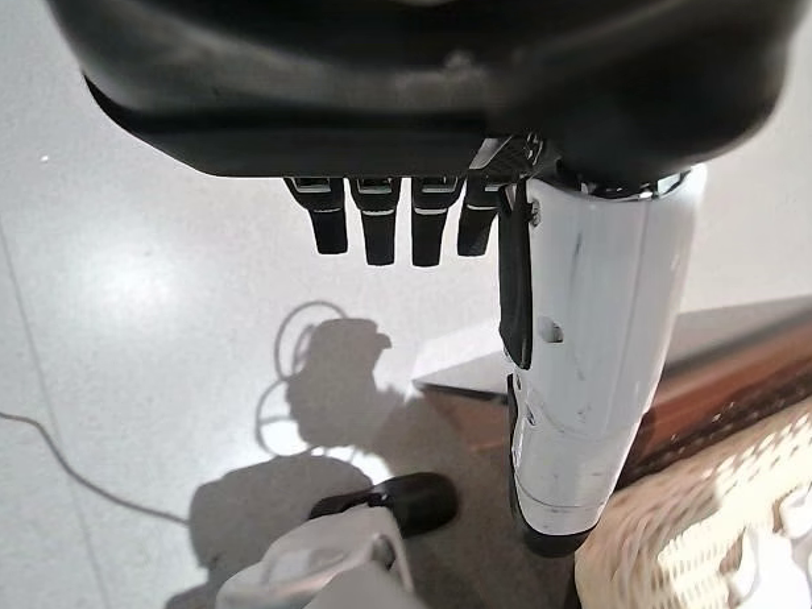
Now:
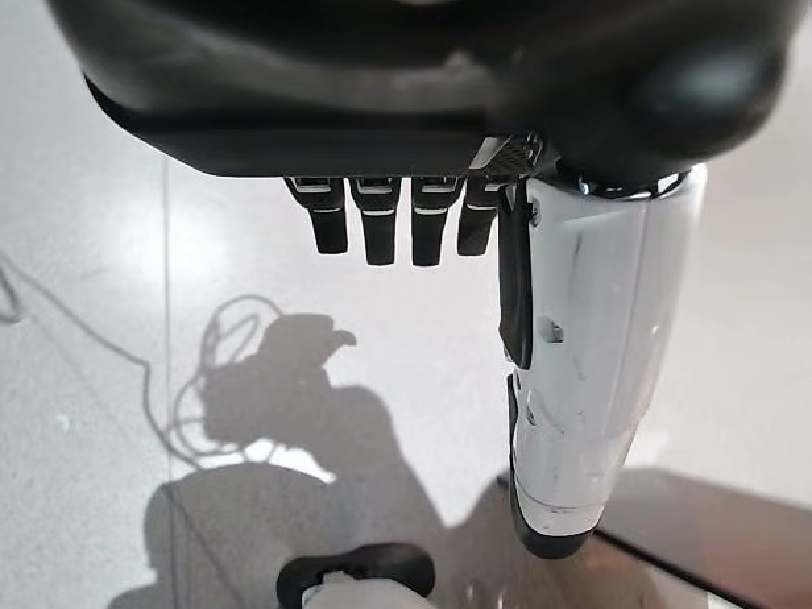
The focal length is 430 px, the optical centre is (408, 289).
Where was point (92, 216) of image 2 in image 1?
out of view
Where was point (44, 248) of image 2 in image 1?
out of view
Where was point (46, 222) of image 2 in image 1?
out of view
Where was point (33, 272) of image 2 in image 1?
out of view
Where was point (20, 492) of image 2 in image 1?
out of view
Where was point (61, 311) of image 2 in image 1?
out of view
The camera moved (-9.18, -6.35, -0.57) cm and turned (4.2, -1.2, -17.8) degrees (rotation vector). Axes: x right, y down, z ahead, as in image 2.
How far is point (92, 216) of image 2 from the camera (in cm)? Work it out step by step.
Match in image 1: out of view, so can't triangulate
Depth by eye ≈ 47.2 cm
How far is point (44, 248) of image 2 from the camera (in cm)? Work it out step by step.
Match in image 1: out of view, so can't triangulate
Depth by eye ≈ 45.9 cm
